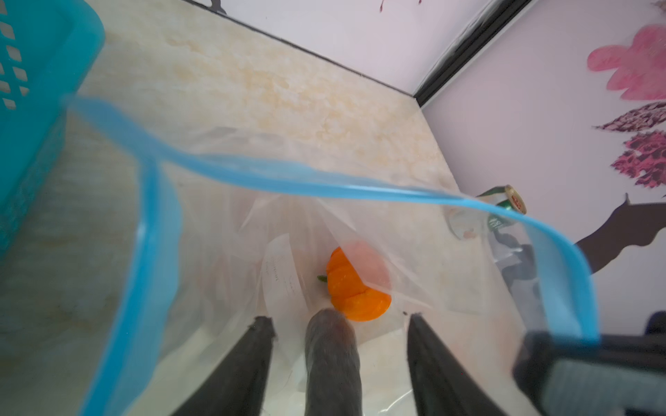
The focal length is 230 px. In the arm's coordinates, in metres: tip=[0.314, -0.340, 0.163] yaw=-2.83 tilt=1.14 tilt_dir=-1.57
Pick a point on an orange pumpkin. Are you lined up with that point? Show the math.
Orange pumpkin: at (354, 292)
Where the gripper would land if it went straight down: (238, 349)
Error right in the picture ≈ 0.087 m
Error up in the picture ≈ 0.044 m
Picture right, in the arm's axes = (cos(yaw), sin(yaw)) = (cos(-2.83), sin(-2.83)) = (-0.952, -0.307)
Picture up, in the arm's axes = (-sin(yaw), cos(yaw)) = (0.307, -0.952)
Move = error right × picture right + error up × picture up = 0.087 × (-0.952, -0.307) + 0.044 × (0.307, -0.952) = (-0.069, -0.069) m
Target = tip + move = (0.314, -0.340) + (-0.069, -0.069) = (0.245, -0.409) m
Length of the move = √((-0.069)² + (-0.069)²) = 0.098 m
Lined up (within 0.02 m)? 0.098 ≥ 0.02, so no
